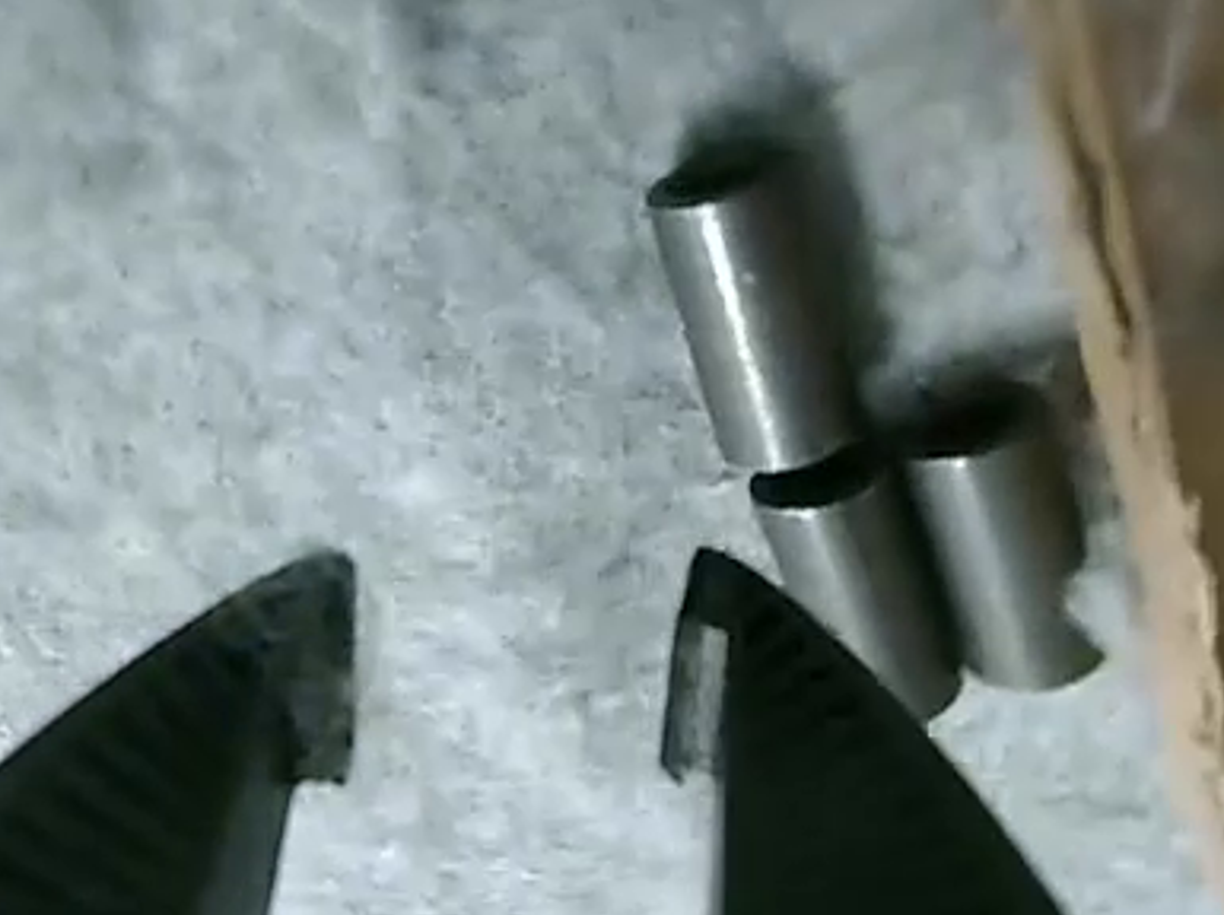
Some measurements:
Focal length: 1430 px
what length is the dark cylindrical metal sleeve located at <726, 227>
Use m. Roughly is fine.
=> 0.04
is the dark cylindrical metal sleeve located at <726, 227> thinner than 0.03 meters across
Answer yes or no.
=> Yes.
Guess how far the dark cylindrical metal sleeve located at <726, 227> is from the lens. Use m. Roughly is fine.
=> 0.17
